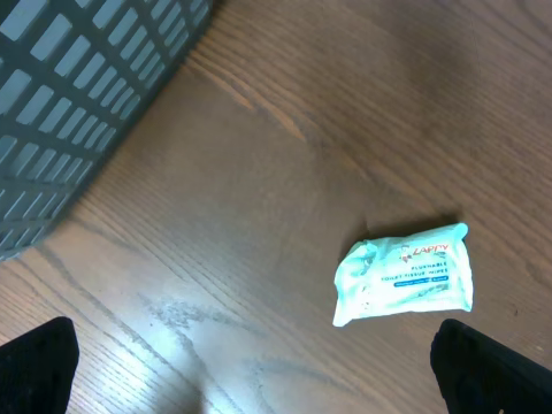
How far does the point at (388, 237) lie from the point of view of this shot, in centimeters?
36.5 centimeters
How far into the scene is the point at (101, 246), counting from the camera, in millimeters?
366 millimeters
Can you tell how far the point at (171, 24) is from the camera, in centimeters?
28.6 centimeters
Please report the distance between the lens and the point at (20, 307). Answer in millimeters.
361 millimeters
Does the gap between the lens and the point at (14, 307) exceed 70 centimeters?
no
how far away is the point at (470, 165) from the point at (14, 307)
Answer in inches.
18.9 inches
